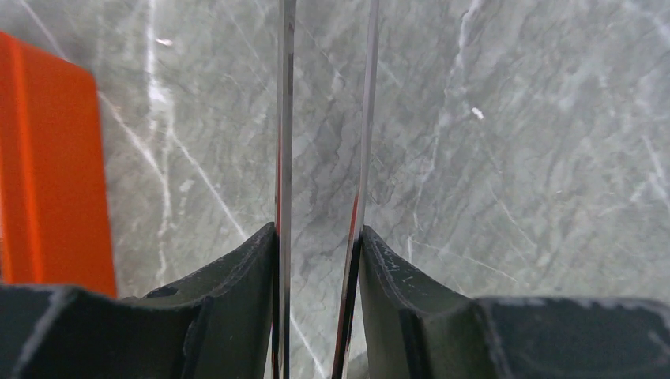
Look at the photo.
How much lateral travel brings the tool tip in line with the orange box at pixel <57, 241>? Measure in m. 0.126 m to the left.
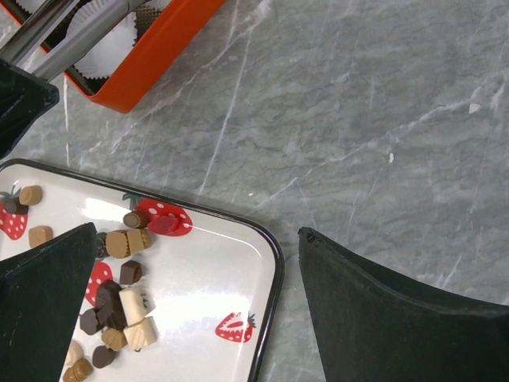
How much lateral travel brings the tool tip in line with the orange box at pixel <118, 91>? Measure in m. 0.082 m to the left.
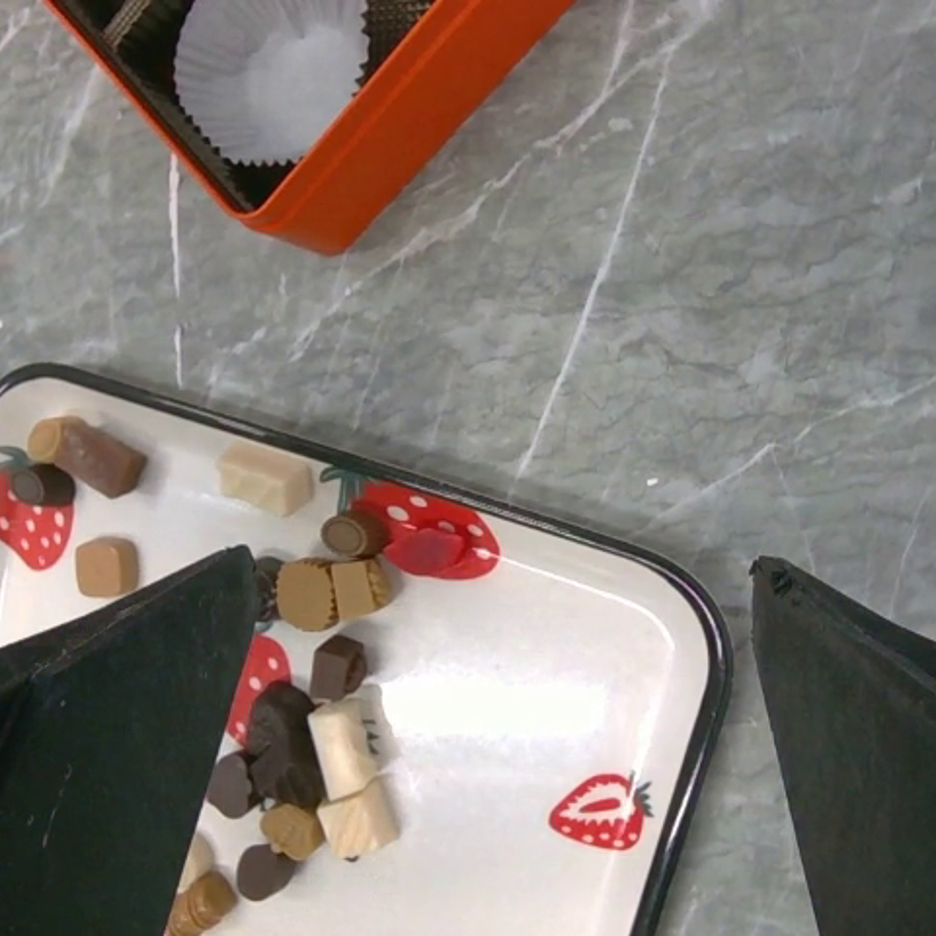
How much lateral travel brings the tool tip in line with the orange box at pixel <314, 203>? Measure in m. 0.073 m to the left.
